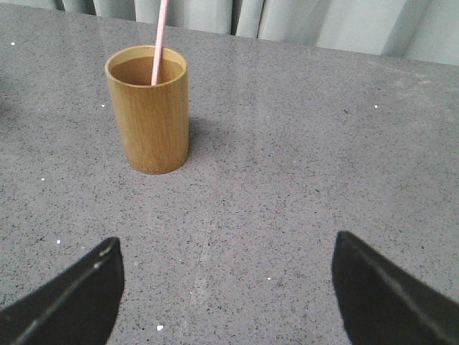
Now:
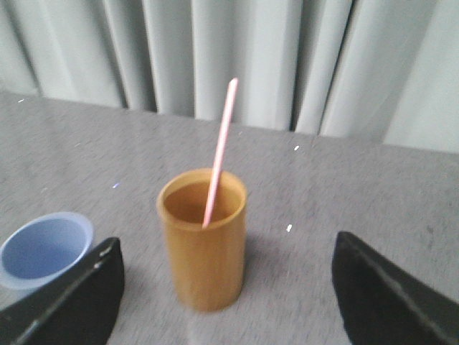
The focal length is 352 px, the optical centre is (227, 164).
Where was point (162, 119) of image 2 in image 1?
[101, 21]
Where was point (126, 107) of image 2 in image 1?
[61, 9]
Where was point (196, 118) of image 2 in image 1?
[137, 21]
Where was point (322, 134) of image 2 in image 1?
[260, 37]
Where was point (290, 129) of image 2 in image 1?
[231, 33]
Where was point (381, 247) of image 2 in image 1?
[305, 125]
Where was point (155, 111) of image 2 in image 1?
[93, 14]
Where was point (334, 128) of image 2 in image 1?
[271, 32]
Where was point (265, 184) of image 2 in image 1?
[207, 79]
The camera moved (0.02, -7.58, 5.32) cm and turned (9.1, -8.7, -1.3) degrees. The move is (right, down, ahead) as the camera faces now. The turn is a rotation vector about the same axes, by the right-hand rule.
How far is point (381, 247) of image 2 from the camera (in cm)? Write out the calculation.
Match in image 1: (305, 125)
Lens distortion: small
Corrected for the turn = (305, 125) rotated by (-9.1, 8.7, 1.3) degrees = (363, 183)
Parallax in y = 183 - 247 = -64 px
Pixels from centre = 183 - 164 = 19 px
Depth = (focal length · move down - pixels from centre · move ahead) / parallax = (352 · (-7.58) - 19 · 5.32) / (-64) = (-2668.16 - 101.08) / (-64) = -2769.24 / (-64) = 43.3 cm
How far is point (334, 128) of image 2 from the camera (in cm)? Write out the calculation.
Match in image 1: (271, 32)
Lens distortion: small
Corrected for the turn = (271, 32) rotated by (-9.1, 8.7, 1.3) degrees = (326, 91)
Parallax in y = 91 - 128 = -37 px
Pixels from centre = 91 - 164 = -73 px
Depth = (focal length · move down - pixels from centre · move ahead) / parallax = (352 · (-7.58) - (-73) · 5.32) / (-37) = (-2668.16 - (-388.36)) / (-37) = -2279.8 / (-37) = 61.6 cm
